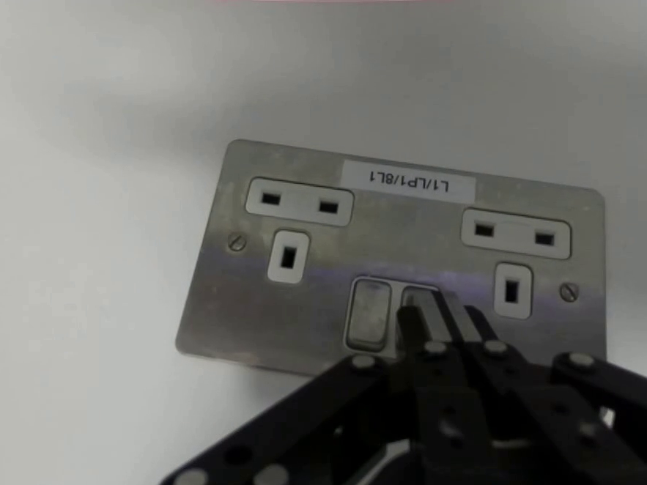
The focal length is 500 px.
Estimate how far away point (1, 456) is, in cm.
16.1
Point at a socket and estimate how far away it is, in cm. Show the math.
Position in the image: (401, 245)
Endpoints: (201, 247), (605, 304)
Span in pixels = √((605 - 201)² + (304 - 247)²) = 408 px
Physical span ≈ 14.6 cm
Distance = focal length × physical span / span in pixels = 500 × 14.6 / 408 = 17.9 cm
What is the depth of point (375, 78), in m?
0.210
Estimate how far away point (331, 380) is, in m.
0.114
